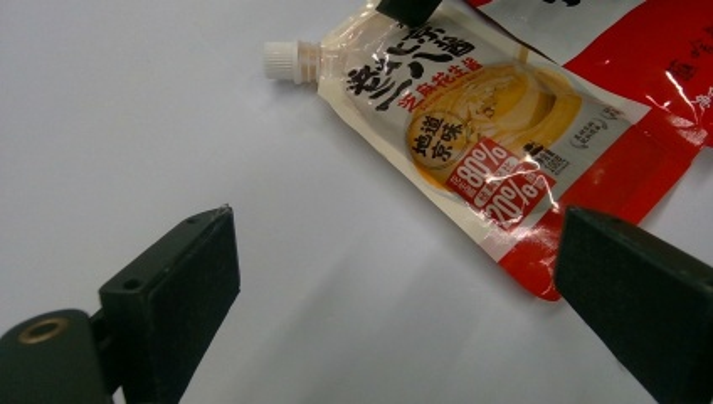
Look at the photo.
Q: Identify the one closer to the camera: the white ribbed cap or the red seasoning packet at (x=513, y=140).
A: the red seasoning packet
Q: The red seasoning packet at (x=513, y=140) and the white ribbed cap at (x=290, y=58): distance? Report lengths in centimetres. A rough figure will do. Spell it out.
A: eleven centimetres
